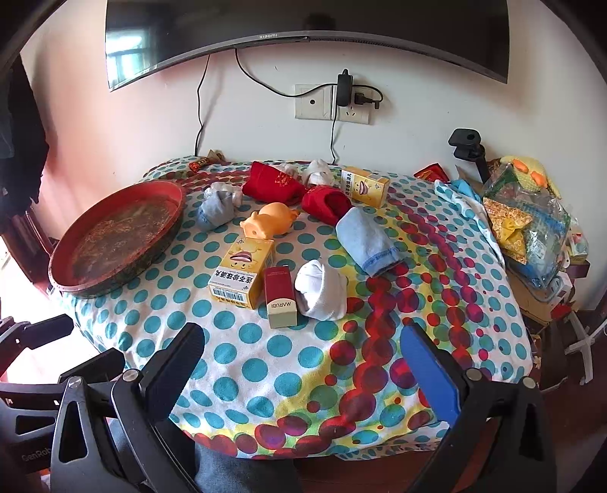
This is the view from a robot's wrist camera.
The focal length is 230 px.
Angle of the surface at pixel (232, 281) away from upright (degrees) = 88 deg
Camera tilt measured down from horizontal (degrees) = 41 deg
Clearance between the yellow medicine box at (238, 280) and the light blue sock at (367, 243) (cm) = 8.9 cm
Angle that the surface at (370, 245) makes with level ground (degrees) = 20 deg
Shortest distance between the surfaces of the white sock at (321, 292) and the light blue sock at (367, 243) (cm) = 4.5 cm
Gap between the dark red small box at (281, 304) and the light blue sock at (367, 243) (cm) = 8.6 cm
